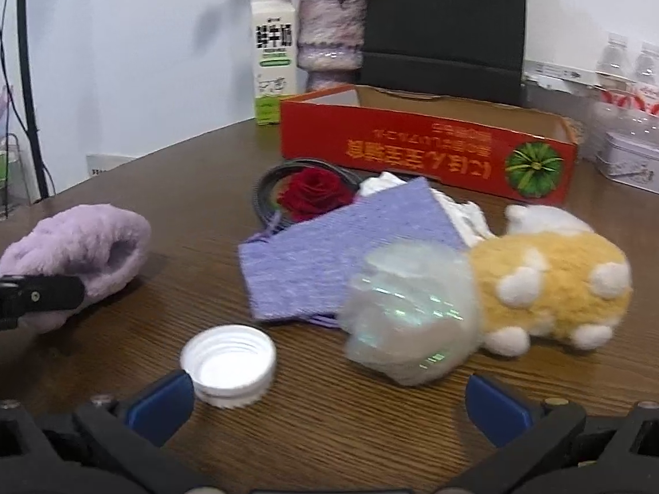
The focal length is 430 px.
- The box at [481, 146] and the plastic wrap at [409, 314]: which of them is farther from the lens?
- the box
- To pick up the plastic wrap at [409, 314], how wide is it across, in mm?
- 59 mm
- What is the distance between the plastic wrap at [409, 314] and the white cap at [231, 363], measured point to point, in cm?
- 7.8 cm
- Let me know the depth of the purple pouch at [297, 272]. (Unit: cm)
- 25.5 cm
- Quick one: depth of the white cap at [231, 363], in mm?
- 177 mm
